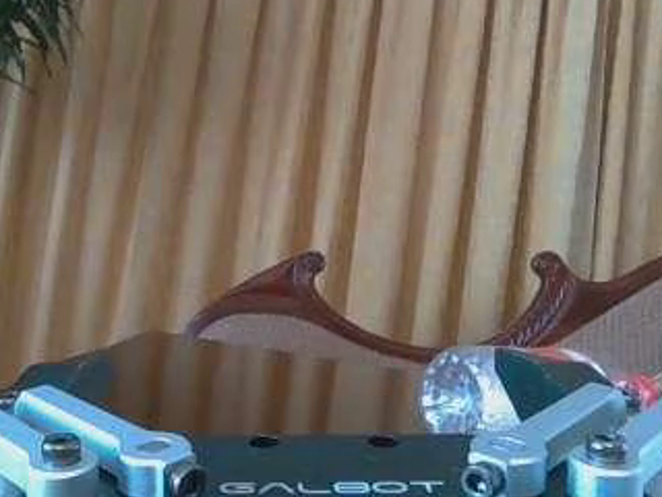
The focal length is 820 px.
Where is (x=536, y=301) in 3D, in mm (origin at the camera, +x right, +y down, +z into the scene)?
(480, 120, 1977)

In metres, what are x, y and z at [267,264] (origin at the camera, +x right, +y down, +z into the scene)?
(-0.193, 0.044, 2.463)

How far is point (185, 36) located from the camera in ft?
8.19

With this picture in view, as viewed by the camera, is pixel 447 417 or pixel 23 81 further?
pixel 23 81

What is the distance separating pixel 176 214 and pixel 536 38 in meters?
1.22

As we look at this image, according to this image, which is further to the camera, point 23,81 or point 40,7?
point 23,81

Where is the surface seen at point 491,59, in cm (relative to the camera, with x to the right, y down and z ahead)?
(48.3, -57.7, 247.4)

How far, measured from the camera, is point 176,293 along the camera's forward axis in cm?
250.9

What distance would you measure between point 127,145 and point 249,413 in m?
2.10

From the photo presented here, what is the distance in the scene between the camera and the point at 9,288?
250.1cm

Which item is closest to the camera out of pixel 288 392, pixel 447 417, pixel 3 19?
pixel 447 417

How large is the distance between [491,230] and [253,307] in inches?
33.43

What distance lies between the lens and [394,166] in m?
2.48

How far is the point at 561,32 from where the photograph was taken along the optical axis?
8.020ft

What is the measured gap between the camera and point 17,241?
250.7cm

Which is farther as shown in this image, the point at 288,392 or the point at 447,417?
the point at 288,392

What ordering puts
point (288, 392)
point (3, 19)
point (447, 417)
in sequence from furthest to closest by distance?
point (3, 19)
point (288, 392)
point (447, 417)

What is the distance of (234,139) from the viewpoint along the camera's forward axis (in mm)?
2499

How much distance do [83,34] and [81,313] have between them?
2.900 ft

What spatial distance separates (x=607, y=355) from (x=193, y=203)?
4.137ft

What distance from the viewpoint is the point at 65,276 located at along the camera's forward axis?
248.8 cm

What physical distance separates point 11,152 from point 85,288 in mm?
494

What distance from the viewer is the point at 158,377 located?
0.60 metres
